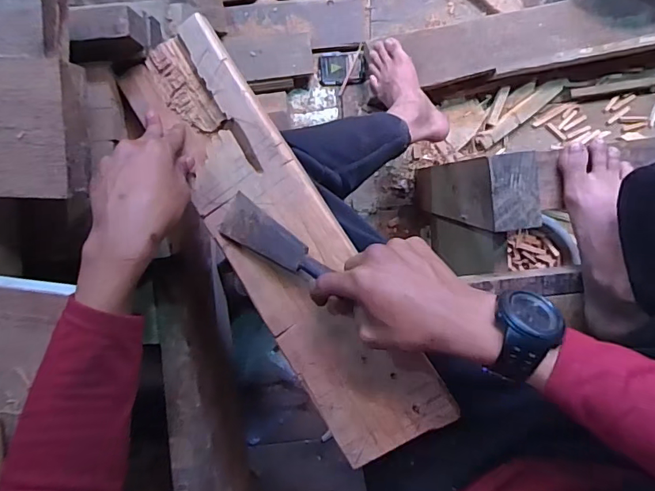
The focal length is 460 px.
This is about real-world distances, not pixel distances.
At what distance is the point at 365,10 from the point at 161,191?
795mm

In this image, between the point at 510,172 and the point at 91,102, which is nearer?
the point at 91,102

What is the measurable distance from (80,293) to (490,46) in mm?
882

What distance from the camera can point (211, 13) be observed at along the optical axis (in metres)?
0.92

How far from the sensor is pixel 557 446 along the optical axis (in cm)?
42.8

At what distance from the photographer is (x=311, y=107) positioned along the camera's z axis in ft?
3.41

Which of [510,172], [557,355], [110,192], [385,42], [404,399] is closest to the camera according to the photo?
[557,355]

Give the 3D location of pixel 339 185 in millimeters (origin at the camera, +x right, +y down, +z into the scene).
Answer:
(14, -74, 562)

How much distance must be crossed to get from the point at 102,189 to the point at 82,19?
190 mm

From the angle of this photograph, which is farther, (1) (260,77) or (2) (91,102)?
(1) (260,77)

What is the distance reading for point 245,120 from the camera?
0.46 metres

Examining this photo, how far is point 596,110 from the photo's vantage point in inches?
40.30

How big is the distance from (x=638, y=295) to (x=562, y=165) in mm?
185

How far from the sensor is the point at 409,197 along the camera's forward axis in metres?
1.06

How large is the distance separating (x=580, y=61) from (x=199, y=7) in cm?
79.1

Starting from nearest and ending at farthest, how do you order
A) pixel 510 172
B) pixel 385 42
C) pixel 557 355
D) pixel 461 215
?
1. pixel 557 355
2. pixel 510 172
3. pixel 461 215
4. pixel 385 42

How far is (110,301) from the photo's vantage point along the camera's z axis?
35.2 cm

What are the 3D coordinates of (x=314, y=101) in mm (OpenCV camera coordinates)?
(-30, -328, 1035)

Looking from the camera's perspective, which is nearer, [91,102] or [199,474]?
[91,102]

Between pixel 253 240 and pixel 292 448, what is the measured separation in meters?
0.92

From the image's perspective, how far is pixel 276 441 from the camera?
1.17 meters

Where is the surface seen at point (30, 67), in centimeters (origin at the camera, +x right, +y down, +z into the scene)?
(-23.8, -14.3, 35.9)

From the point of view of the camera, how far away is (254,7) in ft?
3.24
